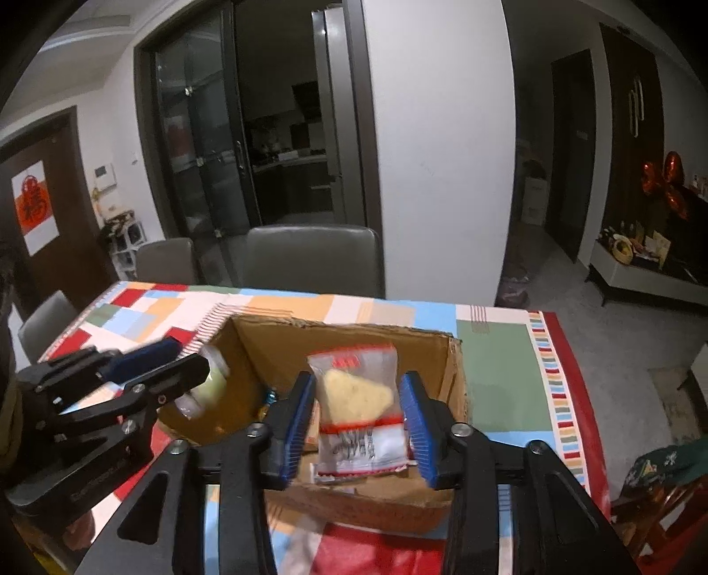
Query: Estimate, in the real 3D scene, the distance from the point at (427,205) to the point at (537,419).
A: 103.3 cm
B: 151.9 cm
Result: A
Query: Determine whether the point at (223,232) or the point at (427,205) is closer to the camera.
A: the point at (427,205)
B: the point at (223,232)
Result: A
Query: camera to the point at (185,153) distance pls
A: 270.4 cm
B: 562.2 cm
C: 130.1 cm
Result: C
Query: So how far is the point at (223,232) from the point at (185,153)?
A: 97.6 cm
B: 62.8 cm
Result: B
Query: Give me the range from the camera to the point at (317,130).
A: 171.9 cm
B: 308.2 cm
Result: B
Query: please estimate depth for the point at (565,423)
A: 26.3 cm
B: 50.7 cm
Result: A
